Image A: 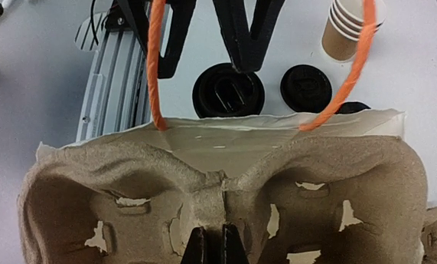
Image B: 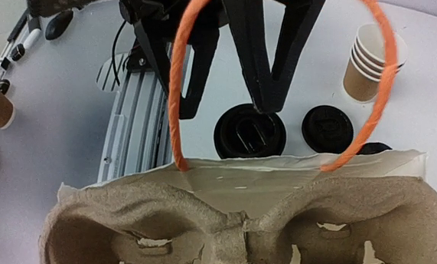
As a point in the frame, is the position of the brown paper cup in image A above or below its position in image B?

above

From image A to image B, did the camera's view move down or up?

up

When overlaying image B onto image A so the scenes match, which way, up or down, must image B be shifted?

up

